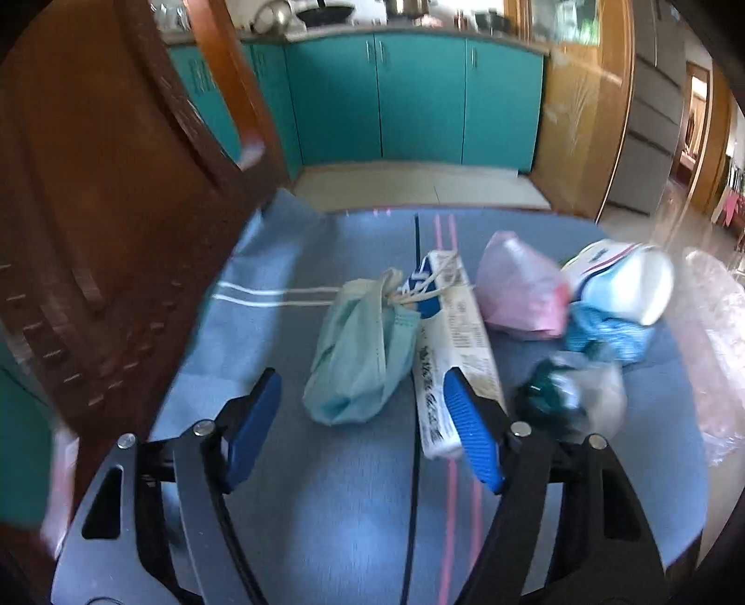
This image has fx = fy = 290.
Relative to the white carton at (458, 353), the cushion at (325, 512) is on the left in the image.
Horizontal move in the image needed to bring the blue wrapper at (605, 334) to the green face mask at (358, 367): left.
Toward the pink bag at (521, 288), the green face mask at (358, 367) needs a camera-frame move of 9.1 centimeters to the right, 3.8 centimeters up and 1.1 centimeters forward.
